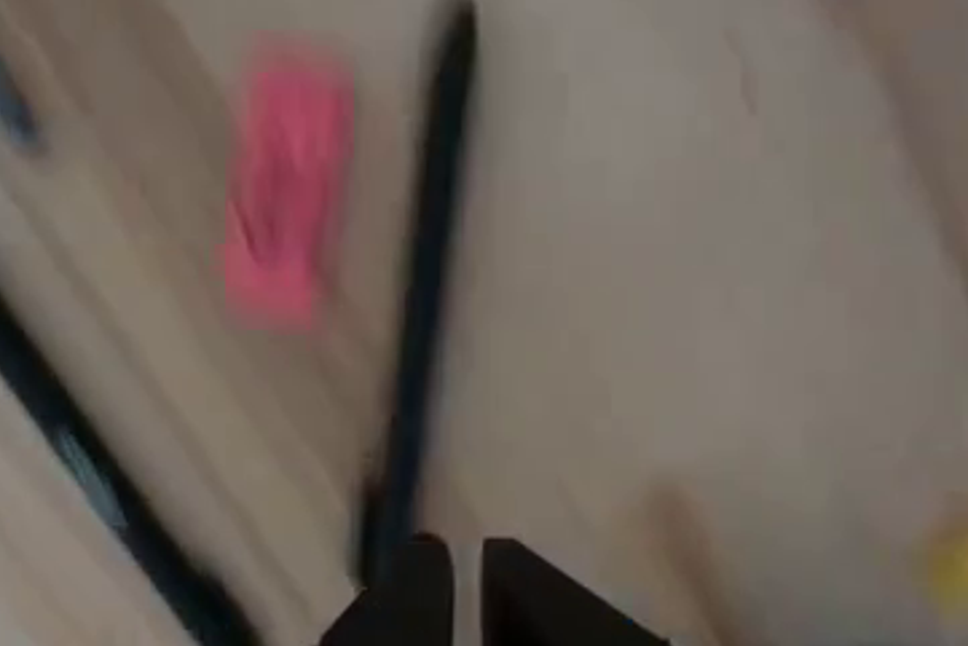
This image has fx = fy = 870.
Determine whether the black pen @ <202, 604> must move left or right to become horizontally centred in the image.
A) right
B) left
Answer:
A) right
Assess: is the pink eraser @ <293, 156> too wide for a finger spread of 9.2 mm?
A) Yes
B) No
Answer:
A) Yes
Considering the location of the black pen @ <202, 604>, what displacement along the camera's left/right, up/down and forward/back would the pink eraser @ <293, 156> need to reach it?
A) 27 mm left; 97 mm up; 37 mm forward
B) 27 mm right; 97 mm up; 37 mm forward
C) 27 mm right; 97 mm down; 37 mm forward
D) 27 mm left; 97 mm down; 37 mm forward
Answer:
D) 27 mm left; 97 mm down; 37 mm forward
